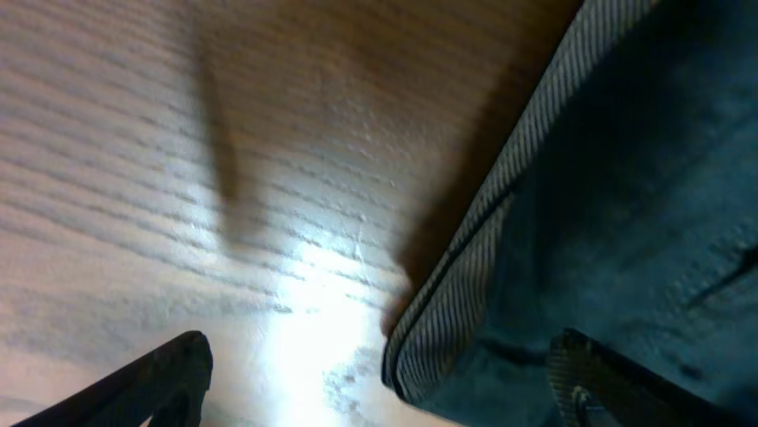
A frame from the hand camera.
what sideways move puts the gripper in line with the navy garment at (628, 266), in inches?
Right by 3.5 inches
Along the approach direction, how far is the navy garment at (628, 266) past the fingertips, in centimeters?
~4.3 centimeters
